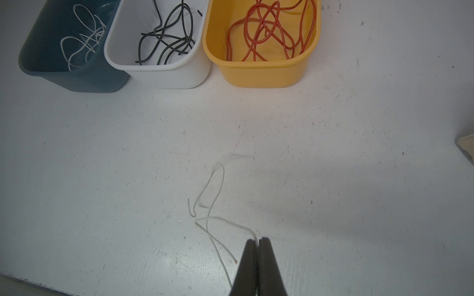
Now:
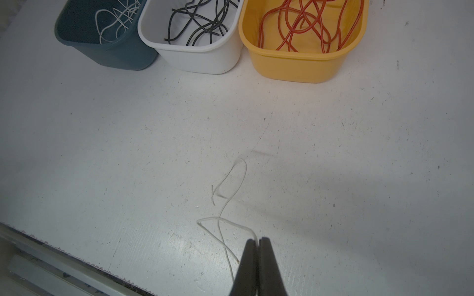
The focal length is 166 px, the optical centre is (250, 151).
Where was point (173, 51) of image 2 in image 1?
[144, 71]
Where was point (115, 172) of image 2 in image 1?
[95, 198]
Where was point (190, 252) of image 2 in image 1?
[177, 268]
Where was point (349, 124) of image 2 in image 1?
[318, 122]
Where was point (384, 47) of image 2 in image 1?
[343, 47]
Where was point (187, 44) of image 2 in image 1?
[157, 63]
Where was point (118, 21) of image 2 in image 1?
[85, 47]
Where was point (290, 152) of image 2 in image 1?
[266, 156]
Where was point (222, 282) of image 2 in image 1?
[211, 293]
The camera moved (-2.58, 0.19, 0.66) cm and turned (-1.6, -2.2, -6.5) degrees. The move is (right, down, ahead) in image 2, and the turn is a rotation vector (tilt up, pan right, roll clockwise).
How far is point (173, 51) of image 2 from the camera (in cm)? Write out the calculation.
Same point in image 1: (144, 71)
Lens distortion: small, but non-square pixels can throw off triangulation
Estimated depth ≈ 26.3 cm
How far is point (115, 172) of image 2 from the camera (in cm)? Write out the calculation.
Same point in image 1: (95, 198)
Lens distortion: small
With the camera's turn undone = (95, 198) rotated by (1.6, 2.2, 6.5) degrees = (104, 175)
Disparity in x = 104 - 115 = -11 px
Pixels from centre = 104 - 250 = -146 px
Depth = (focal length · move right - pixels from centre · move ahead) / disparity = (166 · (-2.58) - (-146) · 0.66) / (-11) = (-428.28 - (-96.36)) / (-11) = -331.92 / (-11) = 30.2 cm
